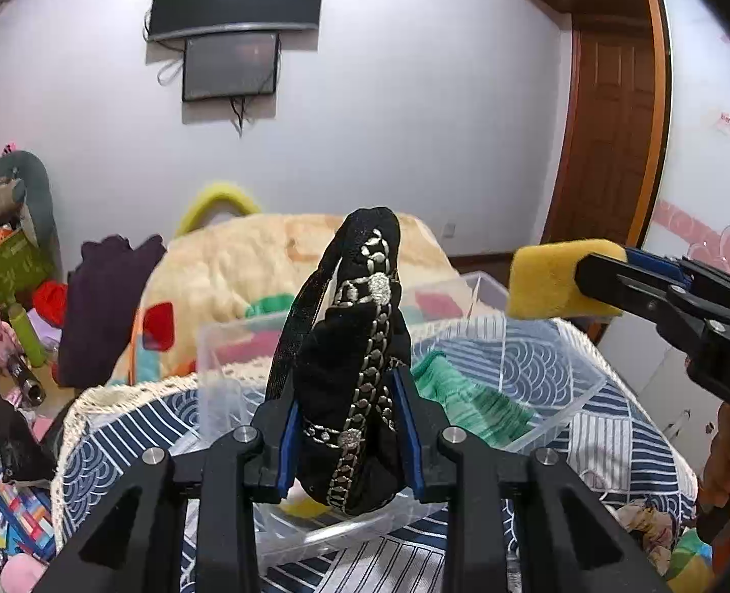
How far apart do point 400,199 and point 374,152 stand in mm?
304

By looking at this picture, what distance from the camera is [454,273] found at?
2.467 ft

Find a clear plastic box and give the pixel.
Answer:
(554, 375)

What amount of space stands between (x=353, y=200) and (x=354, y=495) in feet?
5.003

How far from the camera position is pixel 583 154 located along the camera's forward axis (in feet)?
5.044

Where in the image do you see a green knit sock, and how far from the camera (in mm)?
(468, 400), 210 mm

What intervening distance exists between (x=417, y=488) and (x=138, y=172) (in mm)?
1514

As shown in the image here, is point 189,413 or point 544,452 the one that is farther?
point 189,413

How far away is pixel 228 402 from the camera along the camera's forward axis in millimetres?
207

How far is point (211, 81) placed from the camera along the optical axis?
2.974 feet

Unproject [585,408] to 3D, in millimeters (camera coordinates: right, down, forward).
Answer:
(202, 101, 219)

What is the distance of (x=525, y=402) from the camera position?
243mm

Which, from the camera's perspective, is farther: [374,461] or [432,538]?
[432,538]

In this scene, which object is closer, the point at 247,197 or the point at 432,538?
the point at 432,538

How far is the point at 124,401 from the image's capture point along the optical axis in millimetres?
213

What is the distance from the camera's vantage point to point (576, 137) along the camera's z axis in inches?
61.22

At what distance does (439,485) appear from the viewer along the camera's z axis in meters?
0.062

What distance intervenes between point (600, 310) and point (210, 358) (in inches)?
9.04

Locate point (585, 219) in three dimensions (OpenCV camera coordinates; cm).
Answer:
(146.8, -51.0, 164.6)
